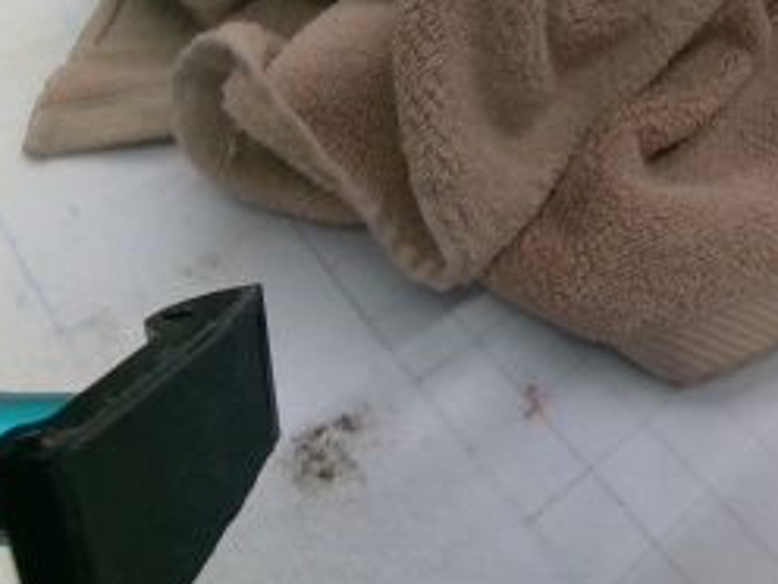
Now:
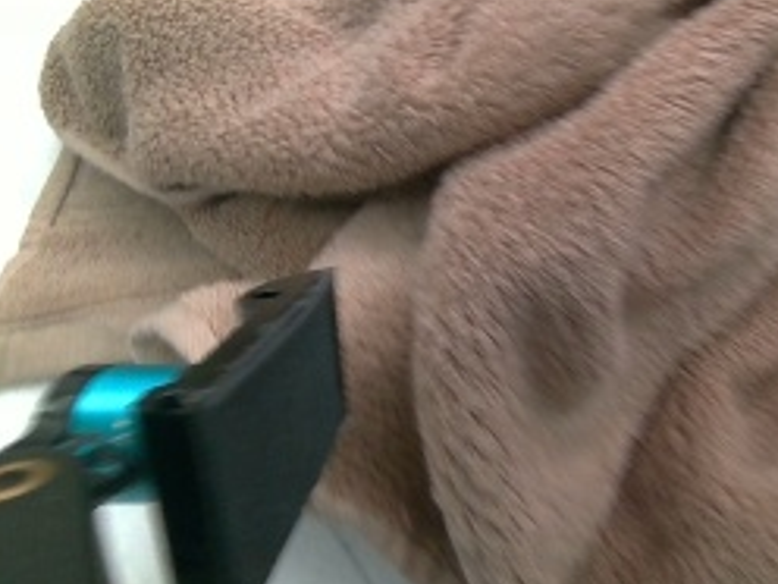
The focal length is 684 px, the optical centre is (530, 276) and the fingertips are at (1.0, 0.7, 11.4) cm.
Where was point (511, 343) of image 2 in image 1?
[463, 29]
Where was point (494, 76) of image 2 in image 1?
out of view
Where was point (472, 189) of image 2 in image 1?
out of view
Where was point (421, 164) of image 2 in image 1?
out of view
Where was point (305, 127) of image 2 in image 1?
out of view
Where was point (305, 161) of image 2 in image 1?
out of view
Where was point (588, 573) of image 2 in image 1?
[516, 254]
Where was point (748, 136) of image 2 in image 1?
out of view
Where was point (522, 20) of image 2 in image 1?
out of view
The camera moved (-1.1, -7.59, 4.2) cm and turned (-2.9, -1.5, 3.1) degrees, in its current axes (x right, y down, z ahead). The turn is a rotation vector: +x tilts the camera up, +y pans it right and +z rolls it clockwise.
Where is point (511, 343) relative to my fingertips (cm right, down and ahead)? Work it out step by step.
Same point in image 1: (463, 29)
Lens distortion: small
With the camera's turn undone = (463, 29) rotated by (2.9, 1.5, -3.1) degrees = (465, -7)
Parallax in y = -7 - 343 = -350 px
Pixels from centre = -7 - 276 = -283 px
Depth = (focal length · move down - pixels from centre · move ahead) / parallax = (684 · (-7.59) - (-283) · 4.2) / (-350) = (-5191.56 - (-1188.6)) / (-350) = -4002.96 / (-350) = 11.4 cm
Right of the camera = (x - centre x) · depth / focal length = (511 - 530) · 11.4 / 684 = -0.3 cm
Down from the camera = (y - centre y) · depth / focal length = (343 - 276) · 11.4 / 684 = 1.1 cm
Offset = (right, down, depth) - fingertips = (-0.3, 1.1, 11.4) - (1.0, 0.7, 11.4) = (-1.3, 0.4, 0.0) cm
Between the fingers? yes
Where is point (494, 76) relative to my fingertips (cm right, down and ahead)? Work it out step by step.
Same point in image 1: out of view, so can't triangulate
Estimated depth ≈ 13.4 cm
Right of the camera = (x - centre x) · depth / focal length = (494 - 530) · 13.4 / 684 = -0.7 cm
Down from the camera = (y - centre y) · depth / focal length = (76 - 276) · 13.4 / 684 = -3.9 cm
Offset = (right, down, depth) - fingertips = (-0.7, -3.9, 13.4) - (1.0, 0.7, 11.4) = (-1.7, -4.6, 2.0) cm
Between the fingers? no
